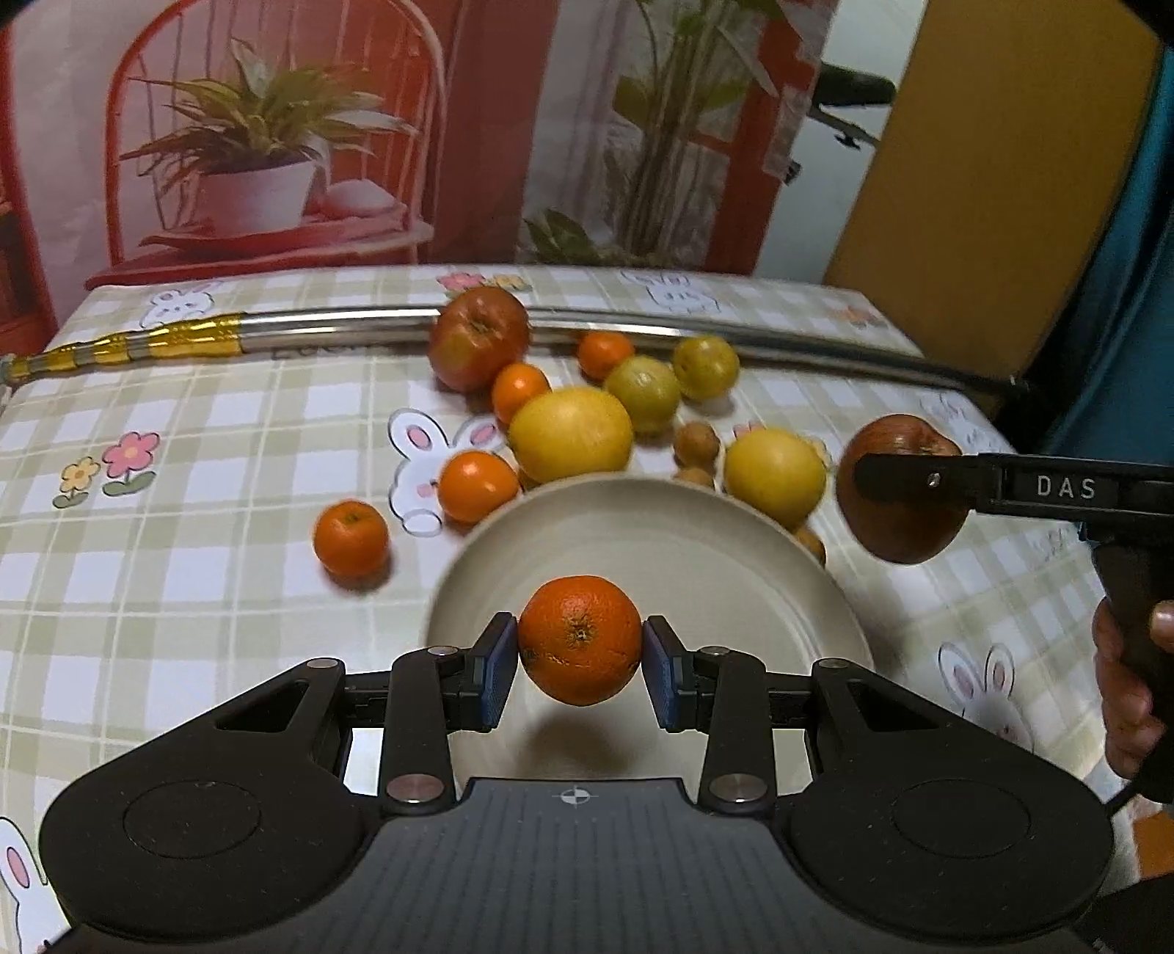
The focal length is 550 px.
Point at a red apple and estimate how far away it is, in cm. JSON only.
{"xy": [894, 531], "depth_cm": 19.3}
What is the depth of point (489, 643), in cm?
12.4
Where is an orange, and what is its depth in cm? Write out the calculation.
Location: (580, 641)
Opposite edges: (579, 576), (579, 705)
Size in pixels = 705 - 576 = 129 px
Physical size ≈ 3.6 cm
Distance from the camera = focal length · physical size / size in pixels = 550 · 3.6 / 129 = 15.3 cm
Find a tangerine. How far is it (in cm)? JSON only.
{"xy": [352, 541], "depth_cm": 21.9}
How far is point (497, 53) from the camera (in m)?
0.456
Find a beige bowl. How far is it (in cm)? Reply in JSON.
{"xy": [695, 558], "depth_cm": 26.7}
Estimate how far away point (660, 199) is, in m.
0.662
